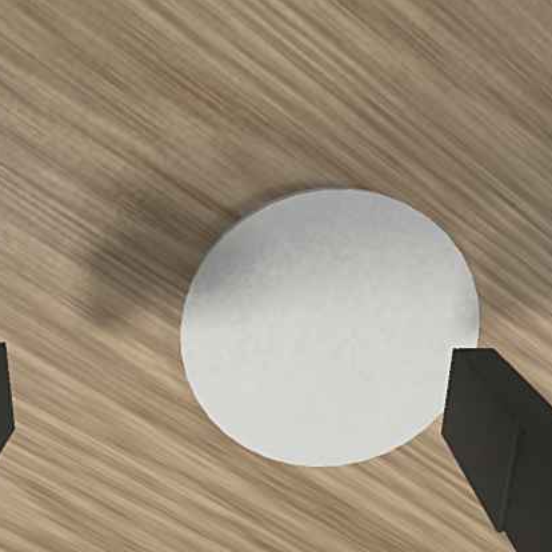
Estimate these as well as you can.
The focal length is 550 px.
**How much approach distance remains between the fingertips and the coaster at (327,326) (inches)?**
1.5in forward.

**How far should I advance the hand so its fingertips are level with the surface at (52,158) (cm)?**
Roughly 4.1cm.

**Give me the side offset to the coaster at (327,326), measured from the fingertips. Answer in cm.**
2.9cm to the right, approximately.

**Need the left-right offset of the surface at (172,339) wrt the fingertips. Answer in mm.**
18mm to the left.

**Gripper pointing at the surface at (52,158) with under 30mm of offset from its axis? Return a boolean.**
False

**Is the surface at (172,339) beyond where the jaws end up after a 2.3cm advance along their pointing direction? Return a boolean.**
True

